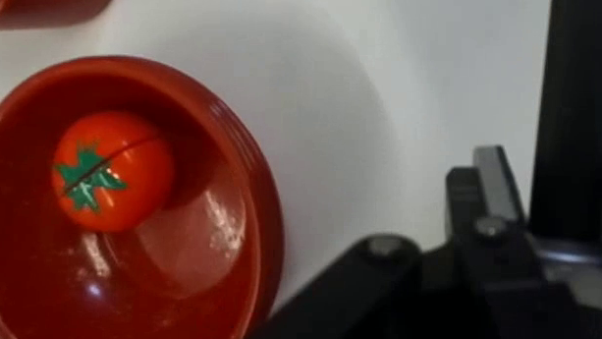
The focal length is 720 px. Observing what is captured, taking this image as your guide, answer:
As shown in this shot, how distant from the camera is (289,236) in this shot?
1.309 feet

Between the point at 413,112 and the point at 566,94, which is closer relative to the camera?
the point at 566,94

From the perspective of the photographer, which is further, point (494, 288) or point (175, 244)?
point (175, 244)

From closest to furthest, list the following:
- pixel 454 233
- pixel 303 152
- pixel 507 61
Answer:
pixel 454 233 → pixel 507 61 → pixel 303 152

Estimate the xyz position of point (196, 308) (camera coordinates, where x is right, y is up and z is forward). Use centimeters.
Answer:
(-5.2, -7.1, 39.4)

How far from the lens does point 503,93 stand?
33.2cm

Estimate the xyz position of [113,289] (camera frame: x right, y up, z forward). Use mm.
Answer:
(-95, -61, 403)

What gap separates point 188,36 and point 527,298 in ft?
1.072

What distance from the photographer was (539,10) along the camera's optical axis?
1.039ft

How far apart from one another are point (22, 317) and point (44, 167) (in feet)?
0.246

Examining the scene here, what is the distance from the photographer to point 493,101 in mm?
335

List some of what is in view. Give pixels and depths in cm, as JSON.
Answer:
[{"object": "tomato", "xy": [114, 170], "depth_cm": 34.0}]

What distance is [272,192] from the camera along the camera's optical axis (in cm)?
36.0

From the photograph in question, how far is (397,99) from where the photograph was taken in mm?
356

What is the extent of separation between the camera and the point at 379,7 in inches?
13.77

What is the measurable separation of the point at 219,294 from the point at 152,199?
0.222ft

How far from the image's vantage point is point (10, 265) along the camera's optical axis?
380 mm

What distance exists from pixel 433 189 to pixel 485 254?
0.242 metres
